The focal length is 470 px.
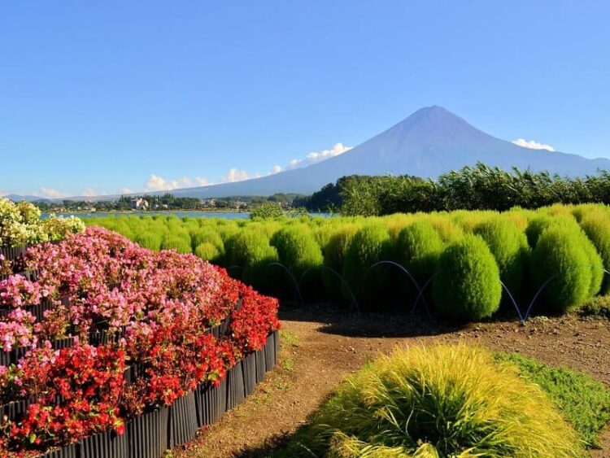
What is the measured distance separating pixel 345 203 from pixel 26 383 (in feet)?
57.5

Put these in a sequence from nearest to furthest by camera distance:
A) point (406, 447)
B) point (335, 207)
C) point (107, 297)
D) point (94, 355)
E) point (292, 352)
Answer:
point (406, 447) < point (94, 355) < point (107, 297) < point (292, 352) < point (335, 207)

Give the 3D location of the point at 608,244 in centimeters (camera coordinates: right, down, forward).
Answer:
(505, 26, 780)

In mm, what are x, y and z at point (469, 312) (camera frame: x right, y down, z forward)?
(2305, 1172, 6566)

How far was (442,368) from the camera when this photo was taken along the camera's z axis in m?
2.95

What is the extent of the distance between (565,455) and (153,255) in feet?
18.1

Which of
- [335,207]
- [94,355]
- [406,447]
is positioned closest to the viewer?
[406,447]

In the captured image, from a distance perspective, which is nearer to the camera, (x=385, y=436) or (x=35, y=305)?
(x=385, y=436)

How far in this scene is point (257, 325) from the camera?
181 inches

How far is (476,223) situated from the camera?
8047 mm

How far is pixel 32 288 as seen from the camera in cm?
470

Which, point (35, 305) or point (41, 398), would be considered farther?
point (35, 305)

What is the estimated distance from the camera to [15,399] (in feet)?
10.0

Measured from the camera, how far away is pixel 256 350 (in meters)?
4.46

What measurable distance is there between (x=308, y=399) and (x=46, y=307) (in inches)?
116

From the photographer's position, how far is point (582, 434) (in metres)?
3.38

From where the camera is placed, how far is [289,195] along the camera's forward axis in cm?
5528

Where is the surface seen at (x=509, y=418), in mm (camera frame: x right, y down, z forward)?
(1170, 1084, 2684)

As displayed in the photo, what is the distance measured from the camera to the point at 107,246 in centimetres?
699

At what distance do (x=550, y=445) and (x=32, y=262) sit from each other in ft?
18.1

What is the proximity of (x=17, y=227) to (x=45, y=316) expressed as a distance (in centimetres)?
256

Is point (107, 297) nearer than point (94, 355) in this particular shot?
No

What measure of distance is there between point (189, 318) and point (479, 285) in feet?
13.1
